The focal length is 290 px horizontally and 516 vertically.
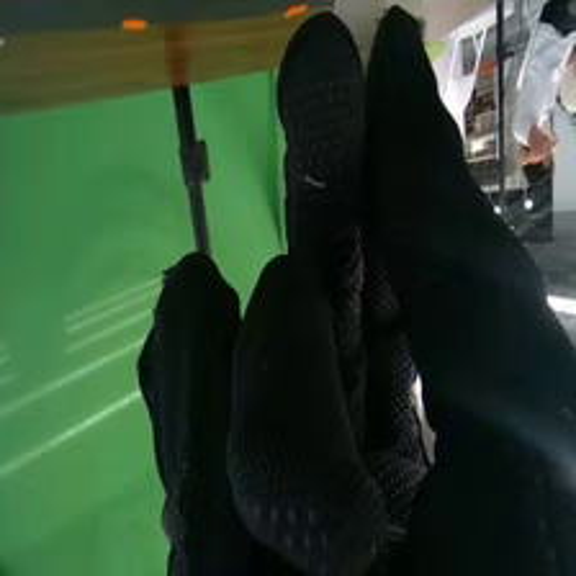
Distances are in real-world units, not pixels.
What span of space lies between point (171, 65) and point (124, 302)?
934 millimetres

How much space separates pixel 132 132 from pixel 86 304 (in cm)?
38.2

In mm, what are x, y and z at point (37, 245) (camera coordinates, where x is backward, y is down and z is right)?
(-942, -75, -830)

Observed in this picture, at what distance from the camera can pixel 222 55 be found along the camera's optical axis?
1.062 feet

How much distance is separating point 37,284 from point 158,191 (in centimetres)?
41.7

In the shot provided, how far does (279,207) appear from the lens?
1.359 meters

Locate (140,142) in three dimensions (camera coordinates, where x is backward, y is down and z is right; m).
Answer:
(-1.024, -0.286, -0.534)

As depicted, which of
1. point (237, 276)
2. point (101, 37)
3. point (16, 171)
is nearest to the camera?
point (101, 37)

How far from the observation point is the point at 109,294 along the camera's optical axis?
1.056 metres

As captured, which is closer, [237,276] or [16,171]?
[16,171]

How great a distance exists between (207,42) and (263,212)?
1.022 m

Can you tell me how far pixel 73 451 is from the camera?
102.9cm

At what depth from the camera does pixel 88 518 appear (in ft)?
3.485

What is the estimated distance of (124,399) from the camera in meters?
1.107

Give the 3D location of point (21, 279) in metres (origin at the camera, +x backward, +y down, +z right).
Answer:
(-0.939, -0.013, -0.877)

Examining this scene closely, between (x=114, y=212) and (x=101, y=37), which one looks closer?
(x=101, y=37)

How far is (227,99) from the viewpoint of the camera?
1162mm

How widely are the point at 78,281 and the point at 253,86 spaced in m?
0.780

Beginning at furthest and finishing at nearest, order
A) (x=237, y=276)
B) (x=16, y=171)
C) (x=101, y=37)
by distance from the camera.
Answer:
1. (x=237, y=276)
2. (x=16, y=171)
3. (x=101, y=37)

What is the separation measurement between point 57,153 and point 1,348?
1.299 ft

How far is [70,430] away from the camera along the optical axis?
1.022 m

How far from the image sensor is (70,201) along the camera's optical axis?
0.967 meters

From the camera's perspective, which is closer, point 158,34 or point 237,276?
point 158,34
